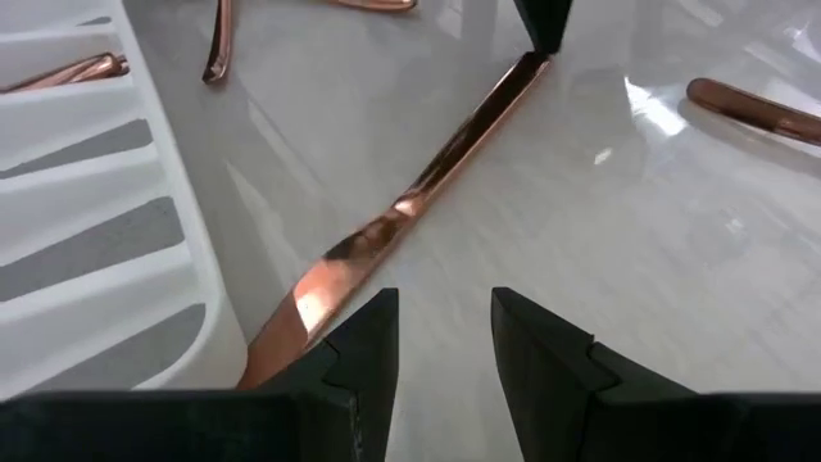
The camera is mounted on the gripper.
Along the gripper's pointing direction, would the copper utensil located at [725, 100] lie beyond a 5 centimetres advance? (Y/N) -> Y
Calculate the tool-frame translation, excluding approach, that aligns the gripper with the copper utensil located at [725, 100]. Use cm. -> Jog 12.9 centimetres to the right and 4.9 centimetres up.
